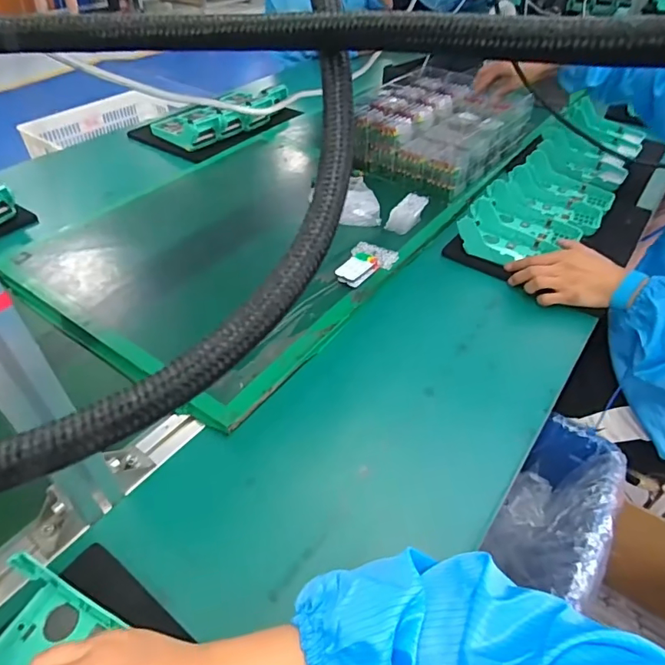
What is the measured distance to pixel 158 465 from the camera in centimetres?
49.4

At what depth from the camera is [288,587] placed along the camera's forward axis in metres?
0.418

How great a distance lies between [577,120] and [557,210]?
16.28 inches

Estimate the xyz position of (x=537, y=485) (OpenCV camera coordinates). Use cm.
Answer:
(32.7, 24.4, 75.7)

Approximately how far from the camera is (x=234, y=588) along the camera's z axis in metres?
0.417

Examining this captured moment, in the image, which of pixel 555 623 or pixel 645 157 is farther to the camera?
pixel 645 157

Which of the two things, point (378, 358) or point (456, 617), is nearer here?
point (456, 617)

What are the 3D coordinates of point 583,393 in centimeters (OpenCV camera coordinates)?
(42.6, 10.3, 80.6)

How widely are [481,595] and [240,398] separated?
30.9cm

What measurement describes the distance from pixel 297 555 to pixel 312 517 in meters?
0.040

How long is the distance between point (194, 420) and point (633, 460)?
74.2 centimetres

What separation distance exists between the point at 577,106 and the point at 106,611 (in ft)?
4.176

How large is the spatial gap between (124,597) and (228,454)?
15.6 centimetres

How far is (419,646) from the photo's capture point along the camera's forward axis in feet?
1.079

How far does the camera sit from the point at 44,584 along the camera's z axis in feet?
1.298

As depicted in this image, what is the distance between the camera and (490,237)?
0.769 m

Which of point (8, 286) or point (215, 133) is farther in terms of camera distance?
point (215, 133)

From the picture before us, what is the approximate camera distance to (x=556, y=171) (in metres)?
0.909

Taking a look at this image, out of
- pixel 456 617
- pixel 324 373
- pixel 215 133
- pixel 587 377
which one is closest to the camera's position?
pixel 456 617

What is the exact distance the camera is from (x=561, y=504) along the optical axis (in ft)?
2.277

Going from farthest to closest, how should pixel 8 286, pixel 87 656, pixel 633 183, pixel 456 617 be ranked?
1. pixel 633 183
2. pixel 8 286
3. pixel 456 617
4. pixel 87 656

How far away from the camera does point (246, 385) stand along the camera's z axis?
55.1 cm

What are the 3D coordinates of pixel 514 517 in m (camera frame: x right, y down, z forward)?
(0.264, 0.269, 0.693)
